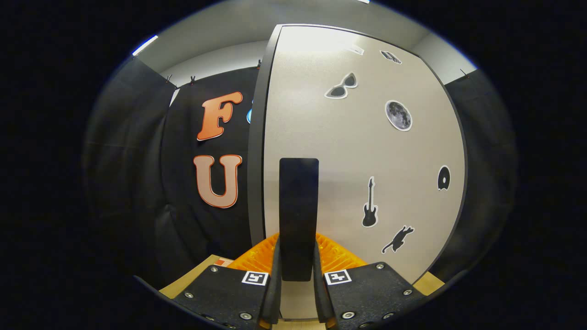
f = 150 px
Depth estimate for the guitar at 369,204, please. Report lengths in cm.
14.9 centimeters, roughly.
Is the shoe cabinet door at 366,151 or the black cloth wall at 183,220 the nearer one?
The shoe cabinet door.
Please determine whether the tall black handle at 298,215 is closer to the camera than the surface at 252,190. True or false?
True
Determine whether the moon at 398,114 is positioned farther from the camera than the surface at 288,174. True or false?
True
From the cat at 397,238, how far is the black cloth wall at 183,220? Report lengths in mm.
About 863 millimeters, straight-line.
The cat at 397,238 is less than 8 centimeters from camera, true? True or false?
False
